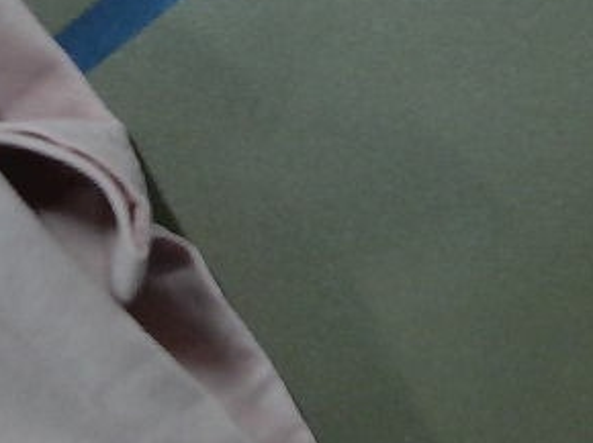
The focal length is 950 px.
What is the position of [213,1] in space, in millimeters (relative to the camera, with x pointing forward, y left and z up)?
(177, 16, 42)

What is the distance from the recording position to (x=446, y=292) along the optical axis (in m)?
0.169

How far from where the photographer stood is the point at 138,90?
17.9cm

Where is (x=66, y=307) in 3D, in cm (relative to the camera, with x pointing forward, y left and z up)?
(17.0, 4.1, -1.5)

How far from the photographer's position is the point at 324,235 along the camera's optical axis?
6.80 inches

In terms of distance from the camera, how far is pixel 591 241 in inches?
6.51

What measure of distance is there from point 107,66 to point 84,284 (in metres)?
0.042

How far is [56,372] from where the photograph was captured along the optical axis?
17.2 centimetres

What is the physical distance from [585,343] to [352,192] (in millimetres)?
48

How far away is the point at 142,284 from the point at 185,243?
0.011 m

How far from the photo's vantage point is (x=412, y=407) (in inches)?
6.69

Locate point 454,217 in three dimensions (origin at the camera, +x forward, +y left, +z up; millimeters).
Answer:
(169, -28, 1)

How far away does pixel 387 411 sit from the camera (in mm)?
171

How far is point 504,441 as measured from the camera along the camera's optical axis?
16.7 centimetres

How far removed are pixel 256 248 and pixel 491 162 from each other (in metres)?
0.045

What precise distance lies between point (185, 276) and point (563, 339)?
0.224 feet

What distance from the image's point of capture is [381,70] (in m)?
0.172

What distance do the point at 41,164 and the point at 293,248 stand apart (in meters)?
0.049
